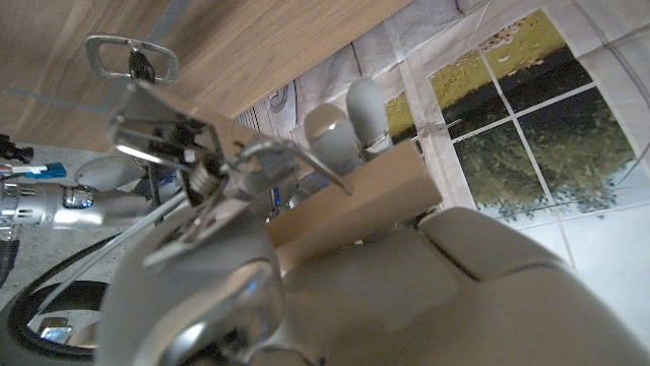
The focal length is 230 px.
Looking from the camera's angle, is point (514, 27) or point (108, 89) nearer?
point (514, 27)

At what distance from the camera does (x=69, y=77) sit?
405 millimetres

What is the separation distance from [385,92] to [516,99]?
0.664 feet

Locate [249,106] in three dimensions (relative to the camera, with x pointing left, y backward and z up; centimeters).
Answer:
(19.2, -61.3, 20.5)

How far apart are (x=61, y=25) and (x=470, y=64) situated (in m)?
0.60

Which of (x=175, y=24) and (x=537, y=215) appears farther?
(x=175, y=24)

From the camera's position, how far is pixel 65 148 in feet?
1.98

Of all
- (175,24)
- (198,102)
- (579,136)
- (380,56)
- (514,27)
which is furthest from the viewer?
(198,102)

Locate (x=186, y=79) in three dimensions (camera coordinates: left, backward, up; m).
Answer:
(0.280, -0.472, 0.209)

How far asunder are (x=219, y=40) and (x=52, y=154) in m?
0.57

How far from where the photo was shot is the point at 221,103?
57.2 cm

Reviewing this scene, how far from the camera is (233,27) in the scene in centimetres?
38.4

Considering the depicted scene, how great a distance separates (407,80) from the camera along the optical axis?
1.347 feet

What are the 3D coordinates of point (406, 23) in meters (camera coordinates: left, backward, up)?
(-0.163, -0.423, 0.284)

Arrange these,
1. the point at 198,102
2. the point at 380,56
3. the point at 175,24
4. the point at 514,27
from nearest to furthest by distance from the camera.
the point at 514,27 → the point at 175,24 → the point at 380,56 → the point at 198,102

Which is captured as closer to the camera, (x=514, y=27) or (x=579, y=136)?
(x=579, y=136)

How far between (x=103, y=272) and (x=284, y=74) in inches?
26.81

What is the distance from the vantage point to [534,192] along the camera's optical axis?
0.28 m

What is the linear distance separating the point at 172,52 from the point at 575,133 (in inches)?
23.41

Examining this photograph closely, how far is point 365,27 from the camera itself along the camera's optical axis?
44.7 centimetres

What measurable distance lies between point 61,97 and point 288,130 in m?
0.45

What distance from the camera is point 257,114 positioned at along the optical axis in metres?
0.64

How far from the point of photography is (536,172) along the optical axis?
279mm
